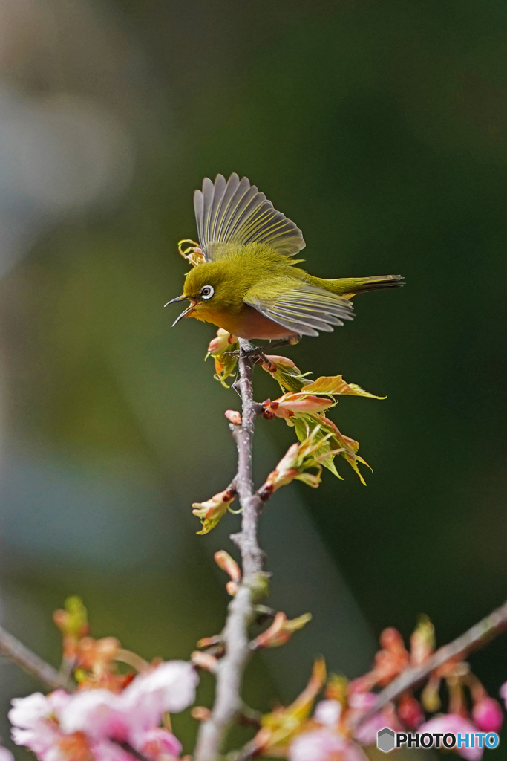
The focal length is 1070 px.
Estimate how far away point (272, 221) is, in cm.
53.4
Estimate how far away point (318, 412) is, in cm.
41.1
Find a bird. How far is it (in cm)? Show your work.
Position in the image: (259, 271)
Endpoints: (195, 218), (341, 323)
Apparent span = sqrt((341 - 195)^2 + (323 - 218)^2) = 180 px
True span ≈ 8.4 cm
Depth = focal length * true span / apparent span = 1070 * 8.4 / 180 = 49.9 cm
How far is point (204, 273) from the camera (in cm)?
48.6
